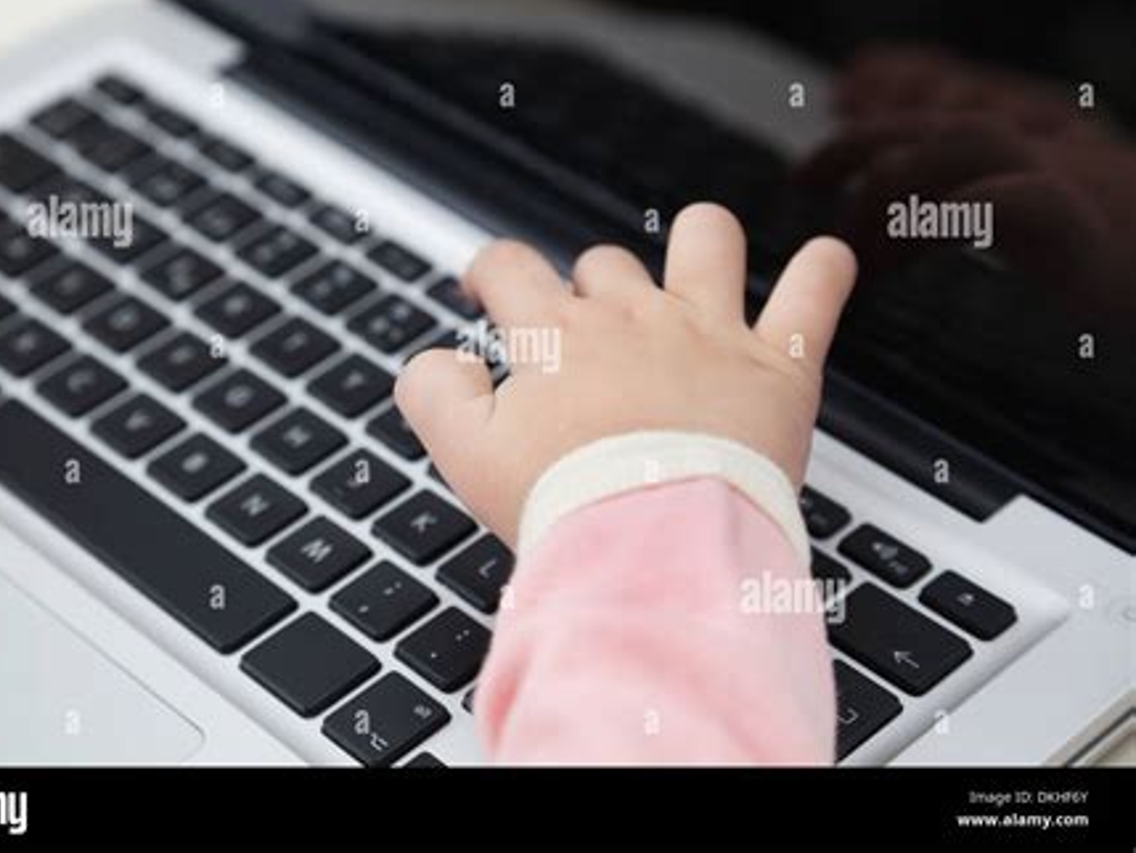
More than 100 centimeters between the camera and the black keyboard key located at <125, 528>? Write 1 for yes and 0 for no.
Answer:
0
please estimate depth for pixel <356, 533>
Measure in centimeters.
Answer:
64.7 centimeters from the camera.
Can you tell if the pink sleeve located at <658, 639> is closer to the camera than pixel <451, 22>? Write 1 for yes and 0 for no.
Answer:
1
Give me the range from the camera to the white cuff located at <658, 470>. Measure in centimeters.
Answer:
Roughly 59.4 centimeters.
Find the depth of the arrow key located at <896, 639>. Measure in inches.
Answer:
The depth is 24.2 inches.
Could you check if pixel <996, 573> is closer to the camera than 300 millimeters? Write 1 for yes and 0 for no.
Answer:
0
